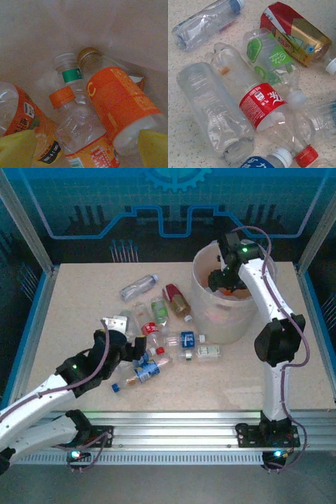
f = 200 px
Q: Depth reading at the red-label bottle at (x=262, y=105)?
a. 6.2in
b. 11.0in
A: b.
Q: How much do the fingers need to go left or right to get in line with the red-label bottle at (x=262, y=105)?
a. 1.0in right
b. 1.0in left
A: a.
